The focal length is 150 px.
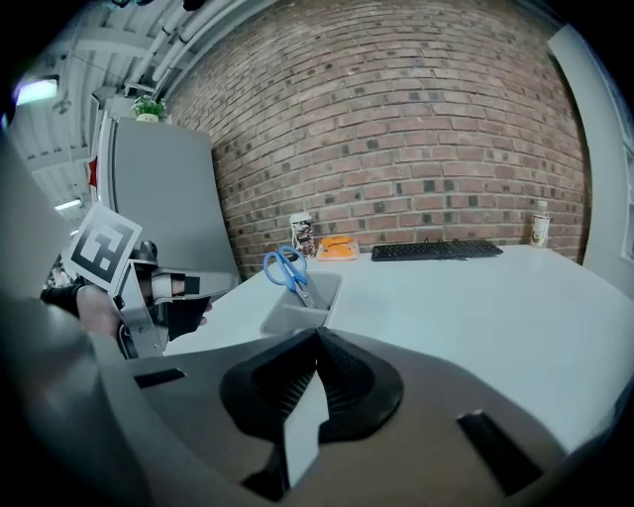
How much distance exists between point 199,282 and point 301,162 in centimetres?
58.3

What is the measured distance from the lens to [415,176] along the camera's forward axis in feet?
1.42

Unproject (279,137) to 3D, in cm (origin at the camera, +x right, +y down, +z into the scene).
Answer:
(-16.2, -50.6, 53.9)

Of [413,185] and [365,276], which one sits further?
[413,185]

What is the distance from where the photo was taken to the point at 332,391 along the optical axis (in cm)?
8.1

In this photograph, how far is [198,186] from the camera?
1.856 ft

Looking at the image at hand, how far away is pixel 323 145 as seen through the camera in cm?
50.0

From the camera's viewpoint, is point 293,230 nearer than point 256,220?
Yes

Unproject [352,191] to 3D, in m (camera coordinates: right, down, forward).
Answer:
(0.130, -0.235, 0.528)

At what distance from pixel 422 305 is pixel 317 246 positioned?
1.532ft

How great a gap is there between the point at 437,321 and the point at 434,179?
1.569 ft

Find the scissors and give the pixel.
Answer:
[287, 267]

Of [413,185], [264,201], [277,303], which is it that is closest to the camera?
[277,303]

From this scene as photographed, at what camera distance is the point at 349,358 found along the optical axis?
2.73 inches

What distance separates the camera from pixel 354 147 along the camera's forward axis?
46.9 cm

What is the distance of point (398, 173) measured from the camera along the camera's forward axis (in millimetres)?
451

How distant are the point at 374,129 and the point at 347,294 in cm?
56.2

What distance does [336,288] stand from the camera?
0.749 feet
